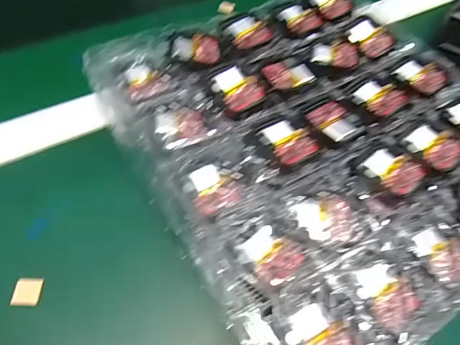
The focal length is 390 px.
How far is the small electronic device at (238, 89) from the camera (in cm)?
29.2
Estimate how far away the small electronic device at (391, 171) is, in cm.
26.5
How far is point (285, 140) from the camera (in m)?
0.264
